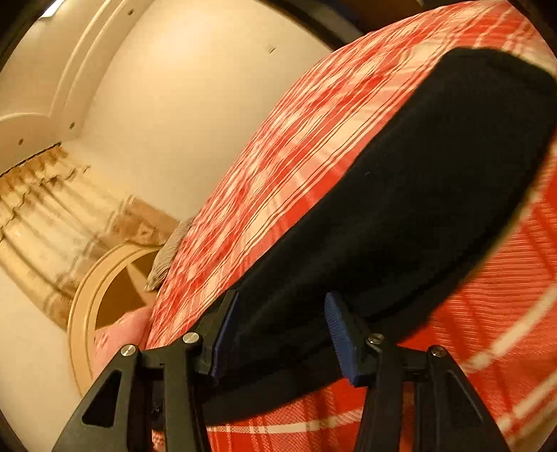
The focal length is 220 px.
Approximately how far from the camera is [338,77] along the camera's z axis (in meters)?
0.47

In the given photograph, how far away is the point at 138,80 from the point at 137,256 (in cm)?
176.4

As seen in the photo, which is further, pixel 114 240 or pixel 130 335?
pixel 114 240

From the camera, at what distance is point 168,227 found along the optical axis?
1.72m

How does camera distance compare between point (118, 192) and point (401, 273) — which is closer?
point (401, 273)

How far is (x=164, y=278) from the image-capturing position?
1.15 meters

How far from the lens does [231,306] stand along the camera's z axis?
0.335 ft

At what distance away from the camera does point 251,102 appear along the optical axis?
71.25 inches

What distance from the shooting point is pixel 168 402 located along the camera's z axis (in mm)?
41

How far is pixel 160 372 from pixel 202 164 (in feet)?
6.96

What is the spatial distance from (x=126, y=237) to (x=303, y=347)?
1.73 metres

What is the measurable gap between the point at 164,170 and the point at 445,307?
227.6cm

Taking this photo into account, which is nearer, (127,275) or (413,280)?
(413,280)

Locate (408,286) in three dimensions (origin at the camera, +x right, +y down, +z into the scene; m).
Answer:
(0.066, 0.030, 0.095)

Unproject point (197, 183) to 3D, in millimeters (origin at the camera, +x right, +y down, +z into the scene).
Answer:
(-782, -421, 2016)

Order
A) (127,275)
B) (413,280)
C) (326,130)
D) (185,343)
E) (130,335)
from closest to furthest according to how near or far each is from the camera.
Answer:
(185,343)
(413,280)
(326,130)
(130,335)
(127,275)

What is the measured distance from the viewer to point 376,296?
10.2 centimetres

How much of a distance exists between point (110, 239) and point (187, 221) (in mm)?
641

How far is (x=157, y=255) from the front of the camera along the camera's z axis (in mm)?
1386

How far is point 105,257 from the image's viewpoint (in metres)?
1.11

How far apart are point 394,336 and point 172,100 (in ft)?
7.59

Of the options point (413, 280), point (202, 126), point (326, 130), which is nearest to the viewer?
point (413, 280)

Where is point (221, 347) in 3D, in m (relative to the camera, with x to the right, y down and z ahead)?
(-0.023, 0.048, 0.076)
